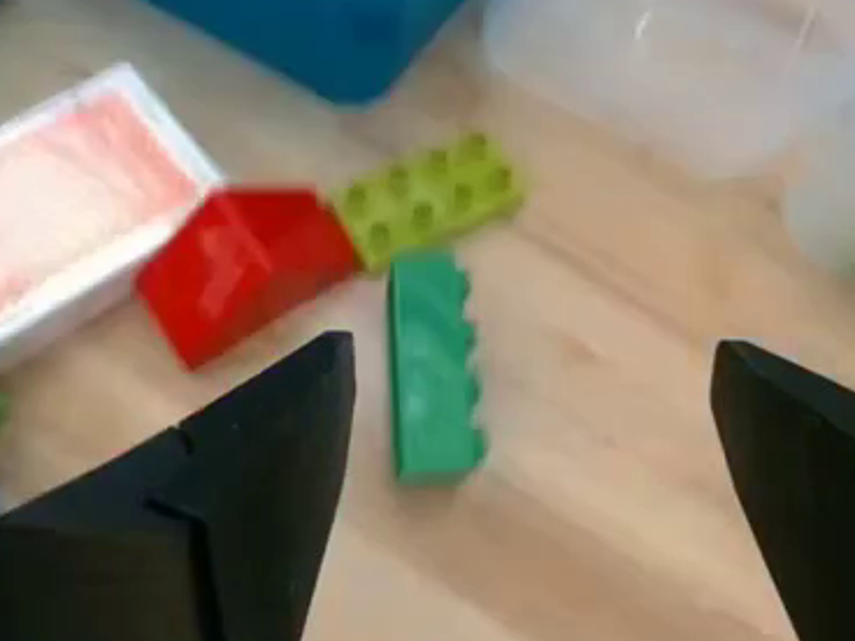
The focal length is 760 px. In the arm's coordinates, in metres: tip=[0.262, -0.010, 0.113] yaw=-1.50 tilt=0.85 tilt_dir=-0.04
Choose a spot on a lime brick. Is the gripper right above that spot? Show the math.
Lime brick: pixel (426, 196)
Spot straight below the gripper: (446, 505)
Offset right in the image ~ -0.009 m
Offset up in the image ~ 0.100 m
Image right, in the arm's axes = (cos(yaw), sin(yaw)) = (cos(-1.50), sin(-1.50)) = (0.071, -0.997)
Image up, in the arm's axes = (-sin(yaw), cos(yaw)) = (0.997, 0.071)
Move = offset right * image right + offset up * image up = -0.009 * (0.071, -0.997) + 0.100 * (0.997, 0.071) = (0.099, 0.016) m
New position = tip + move = (0.262, -0.010) + (0.099, 0.016) = (0.361, 0.006) m
Distance to move = sqrt(0.099**2 + 0.016**2) = 0.100 m
Lined up (within 0.02 m)? 0.100 >= 0.02, so no
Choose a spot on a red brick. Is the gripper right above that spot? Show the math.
Red brick: pixel (245, 270)
Spot straight below the gripper: (446, 505)
Offset right in the image ~ -0.061 m
Offset up in the image ~ 0.057 m
Image right, in the arm's axes = (cos(yaw), sin(yaw)) = (cos(-1.50), sin(-1.50)) = (0.071, -0.997)
Image up, in the arm's axes = (-sin(yaw), cos(yaw)) = (0.997, 0.071)
Move = offset right * image right + offset up * image up = -0.061 * (0.071, -0.997) + 0.057 * (0.997, 0.071) = (0.052, 0.065) m
New position = tip + move = (0.262, -0.010) + (0.052, 0.065) = (0.314, 0.055) m
Distance to move = sqrt(0.052**2 + 0.065**2) = 0.083 m
Lined up (within 0.02 m)? 0.083 >= 0.02, so no
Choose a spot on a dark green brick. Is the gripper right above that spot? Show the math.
Dark green brick: pixel (435, 375)
Spot straight below the gripper: (446, 505)
Offset right in the image ~ -0.006 m
Offset up in the image ~ 0.029 m
Image right, in the arm's axes = (cos(yaw), sin(yaw)) = (cos(-1.50), sin(-1.50)) = (0.071, -0.997)
Image up, in the arm's axes = (-sin(yaw), cos(yaw)) = (0.997, 0.071)
Move = offset right * image right + offset up * image up = -0.006 * (0.071, -0.997) + 0.029 * (0.997, 0.071) = (0.028, 0.008) m
New position = tip + move = (0.262, -0.010) + (0.028, 0.008) = (0.290, -0.002) m
Distance to move = sqrt(0.028**2 + 0.008**2) = 0.029 m
Lined up (within 0.02 m)? 0.029 >= 0.02, so no
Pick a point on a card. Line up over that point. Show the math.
Card: pixel (36, 224)
Spot straight below the gripper: (446, 505)
Offset right in the image ~ -0.127 m
Offset up in the image ~ 0.074 m
Image right, in the arm's axes = (cos(yaw), sin(yaw)) = (cos(-1.50), sin(-1.50)) = (0.071, -0.997)
Image up, in the arm's axes = (-sin(yaw), cos(yaw)) = (0.997, 0.071)
Move = offset right * image right + offset up * image up = -0.127 * (0.071, -0.997) + 0.074 * (0.997, 0.071) = (0.065, 0.132) m
New position = tip + move = (0.262, -0.010) + (0.065, 0.132) = (0.327, 0.122) m
Distance to move = sqrt(0.065**2 + 0.132**2) = 0.147 m
Already lined up (within 0.02 m)? 0.147 >= 0.02, so no
